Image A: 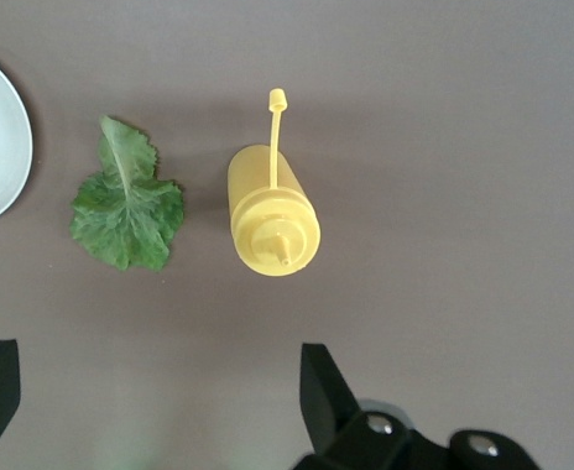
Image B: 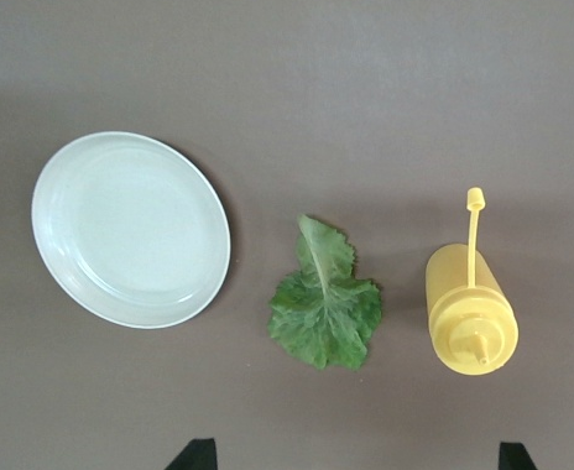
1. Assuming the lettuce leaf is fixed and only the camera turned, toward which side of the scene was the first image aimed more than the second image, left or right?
right
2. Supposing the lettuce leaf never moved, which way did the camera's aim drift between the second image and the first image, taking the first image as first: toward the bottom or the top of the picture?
the top
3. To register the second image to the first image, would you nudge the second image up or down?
up
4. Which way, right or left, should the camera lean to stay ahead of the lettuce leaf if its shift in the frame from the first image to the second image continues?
right
